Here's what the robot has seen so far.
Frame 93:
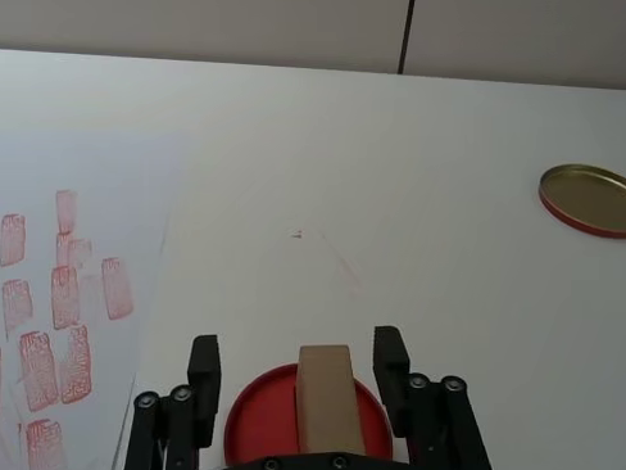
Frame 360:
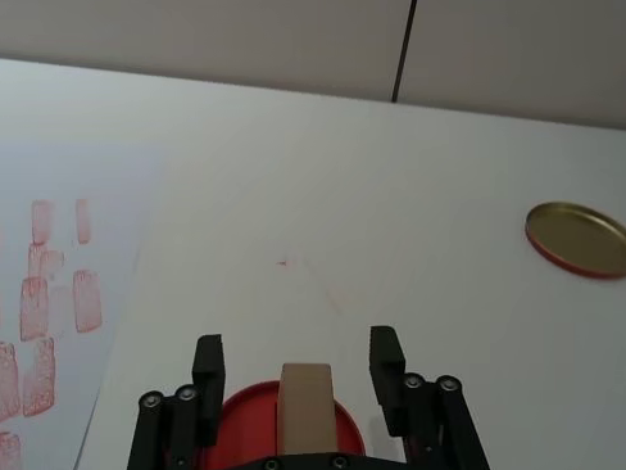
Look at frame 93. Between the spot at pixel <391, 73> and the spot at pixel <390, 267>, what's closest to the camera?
The spot at pixel <390, 267> sits closer.
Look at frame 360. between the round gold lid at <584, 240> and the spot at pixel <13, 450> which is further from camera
The round gold lid at <584, 240> is the more distant one.
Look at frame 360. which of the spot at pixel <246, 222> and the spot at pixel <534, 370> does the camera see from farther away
I think the spot at pixel <246, 222>.
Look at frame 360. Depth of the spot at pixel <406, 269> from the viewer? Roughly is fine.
31 cm or so.
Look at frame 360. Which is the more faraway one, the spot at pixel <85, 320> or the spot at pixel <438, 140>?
The spot at pixel <438, 140>, I'd say.
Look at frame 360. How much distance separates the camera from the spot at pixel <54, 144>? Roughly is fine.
Close to 35 cm.
